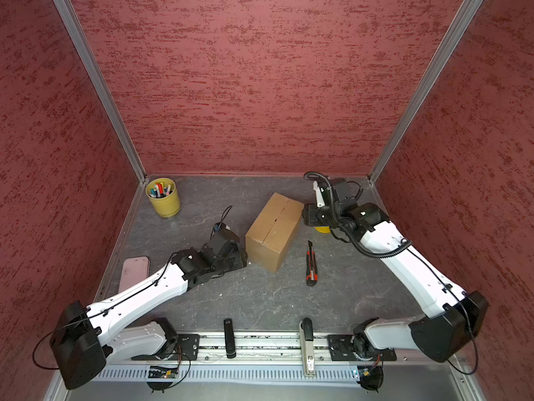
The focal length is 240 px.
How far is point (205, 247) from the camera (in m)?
0.600
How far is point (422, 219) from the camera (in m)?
0.935
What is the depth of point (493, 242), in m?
0.662
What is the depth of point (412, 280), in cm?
45.2
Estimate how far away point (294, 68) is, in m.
0.849
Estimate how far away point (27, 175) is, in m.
0.616
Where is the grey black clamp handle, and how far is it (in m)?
(306, 324), 0.749 m
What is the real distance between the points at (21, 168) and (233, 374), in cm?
80.2
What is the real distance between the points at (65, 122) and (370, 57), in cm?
101.4
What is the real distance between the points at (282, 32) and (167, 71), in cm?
41.4
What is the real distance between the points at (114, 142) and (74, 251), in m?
0.474
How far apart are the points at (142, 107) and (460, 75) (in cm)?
112.0
